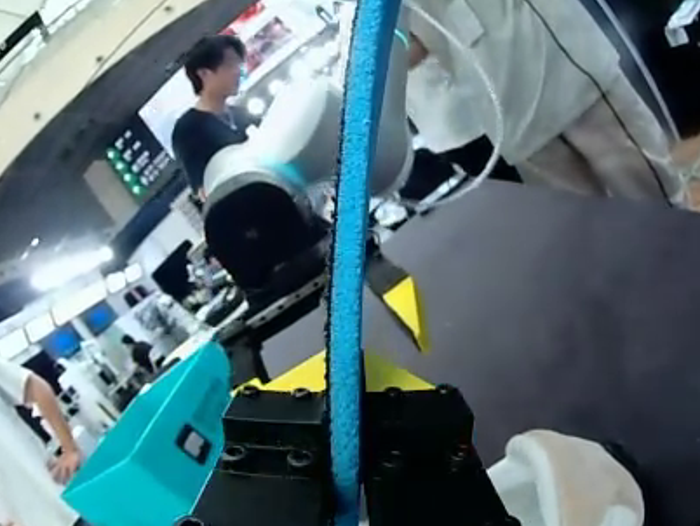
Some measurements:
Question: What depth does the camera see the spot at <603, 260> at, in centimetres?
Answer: It's about 30.5 centimetres away.

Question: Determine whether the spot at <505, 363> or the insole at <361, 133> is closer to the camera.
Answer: the insole at <361, 133>

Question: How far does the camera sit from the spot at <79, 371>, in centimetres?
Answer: It's 441.2 centimetres away.

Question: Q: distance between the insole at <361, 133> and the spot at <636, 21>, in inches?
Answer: Roughly 68.5 inches in a straight line.

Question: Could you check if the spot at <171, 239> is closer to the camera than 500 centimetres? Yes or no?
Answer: No.

